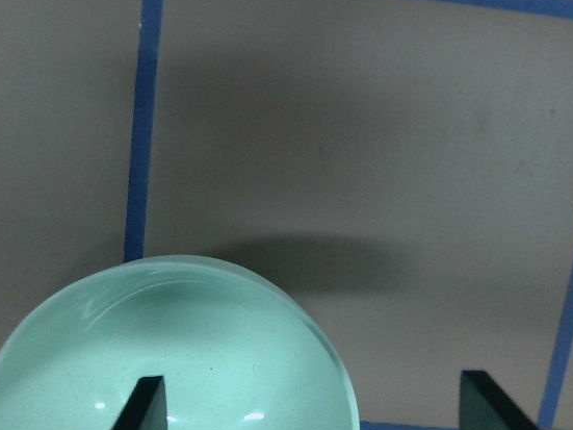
the spot at (32, 229) distance from lens (centimeters) = 24.1
the spot at (59, 44) observed depth (centimeters) = 22.4
estimated 3D distance, the spot at (32, 229) to the spot at (50, 235) (centimeters) = 0.9
the spot at (90, 132) z-depth (centimeters) = 23.3
the spot at (440, 116) camera range (centimeters) = 24.1
range to the spot at (320, 235) (centimeters) = 25.0
